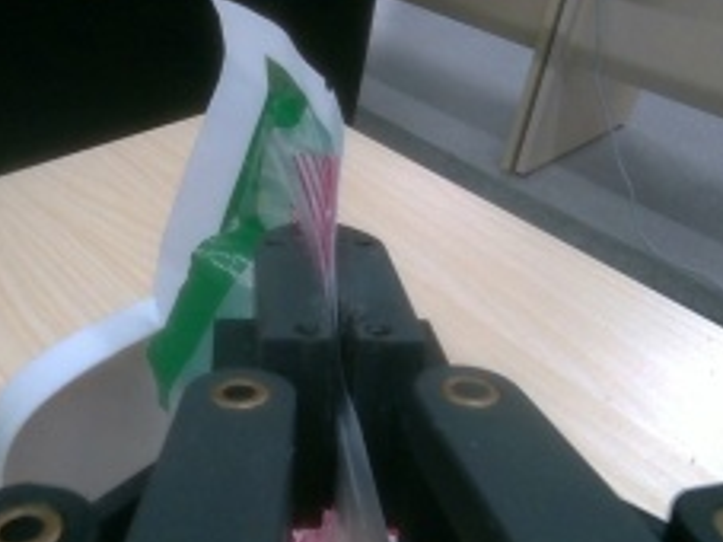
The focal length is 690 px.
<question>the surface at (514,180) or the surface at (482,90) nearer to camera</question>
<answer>The surface at (514,180).</answer>
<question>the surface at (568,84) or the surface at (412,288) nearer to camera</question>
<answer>The surface at (412,288).</answer>
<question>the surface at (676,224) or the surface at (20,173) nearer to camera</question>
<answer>The surface at (20,173).</answer>
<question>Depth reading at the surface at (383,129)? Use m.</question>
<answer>Around 2.20 meters.</answer>
